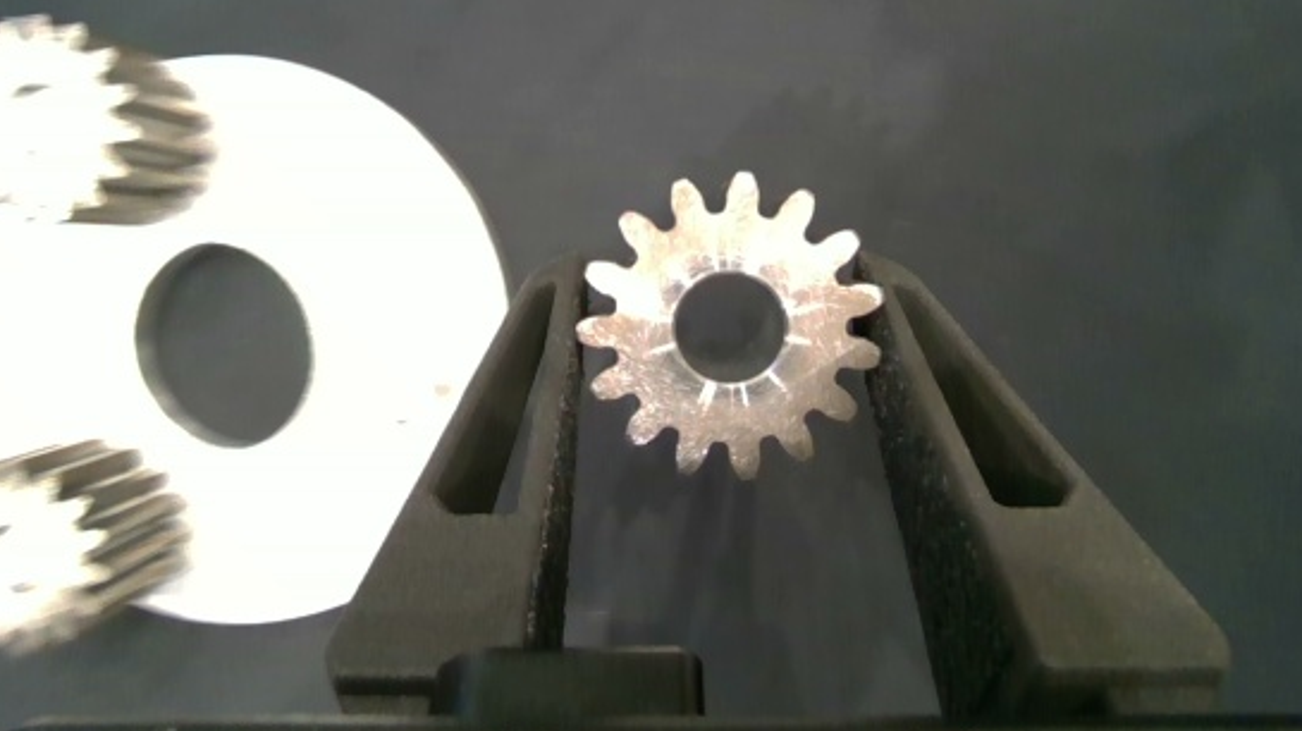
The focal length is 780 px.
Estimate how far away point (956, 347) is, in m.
0.10
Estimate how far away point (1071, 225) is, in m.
0.17
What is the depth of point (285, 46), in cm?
18.6
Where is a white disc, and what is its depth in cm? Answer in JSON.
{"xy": [335, 199], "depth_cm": 18.1}
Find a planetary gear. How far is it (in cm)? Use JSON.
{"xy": [70, 130], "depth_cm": 16.0}
